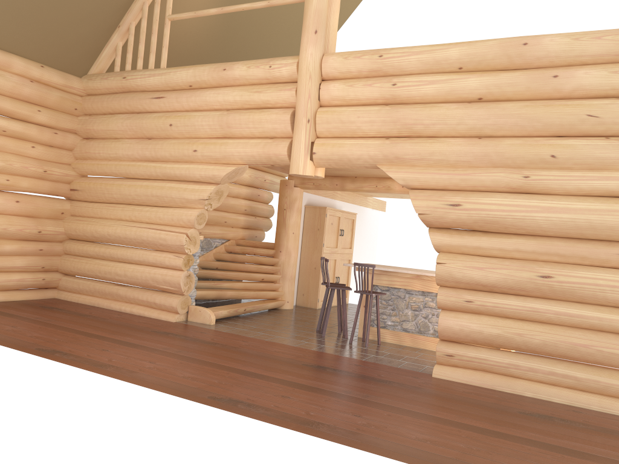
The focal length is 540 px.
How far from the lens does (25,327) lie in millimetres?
7645

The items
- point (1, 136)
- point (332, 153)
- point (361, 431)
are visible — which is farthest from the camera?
point (1, 136)

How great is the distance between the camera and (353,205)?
1543 cm

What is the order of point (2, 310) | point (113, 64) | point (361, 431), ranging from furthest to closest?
point (113, 64) → point (2, 310) → point (361, 431)

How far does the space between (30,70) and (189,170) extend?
3509 mm

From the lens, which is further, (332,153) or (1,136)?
(1,136)

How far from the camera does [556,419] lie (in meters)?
5.62

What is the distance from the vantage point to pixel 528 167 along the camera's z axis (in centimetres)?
674

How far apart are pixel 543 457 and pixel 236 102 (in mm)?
6796

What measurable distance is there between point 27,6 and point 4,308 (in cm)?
509

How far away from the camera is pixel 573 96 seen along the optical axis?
261 inches

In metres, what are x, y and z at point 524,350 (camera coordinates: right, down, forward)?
(2.65, 1.46, 6.61)

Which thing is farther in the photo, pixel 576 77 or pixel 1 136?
pixel 1 136

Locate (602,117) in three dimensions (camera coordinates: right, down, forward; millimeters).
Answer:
(3451, -1347, 6304)

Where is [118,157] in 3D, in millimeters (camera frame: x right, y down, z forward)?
(-3591, -1394, 10095)

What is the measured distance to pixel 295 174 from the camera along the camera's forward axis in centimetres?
811

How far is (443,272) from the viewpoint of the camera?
7.05 metres

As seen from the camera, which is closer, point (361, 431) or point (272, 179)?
point (361, 431)

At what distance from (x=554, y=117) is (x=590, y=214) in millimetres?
1257

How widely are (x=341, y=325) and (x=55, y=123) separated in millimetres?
6617

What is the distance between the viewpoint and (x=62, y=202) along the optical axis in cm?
1062

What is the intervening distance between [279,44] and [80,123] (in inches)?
220

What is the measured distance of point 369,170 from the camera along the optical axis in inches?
404
